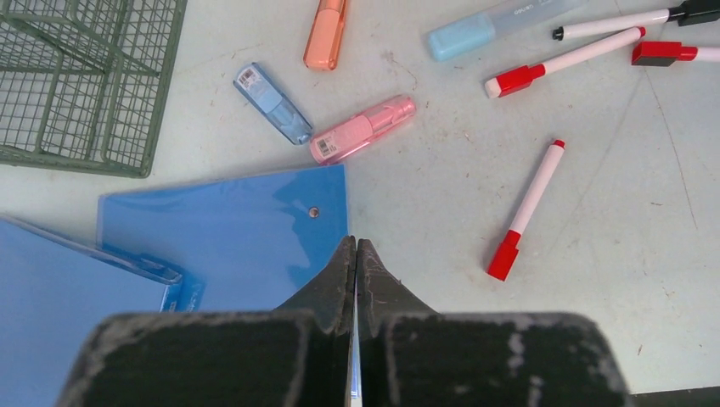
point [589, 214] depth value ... 247 millimetres
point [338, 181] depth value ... 267 millimetres
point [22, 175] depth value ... 346 millimetres
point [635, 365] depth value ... 229 millimetres
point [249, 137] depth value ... 305 millimetres
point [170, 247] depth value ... 298 millimetres
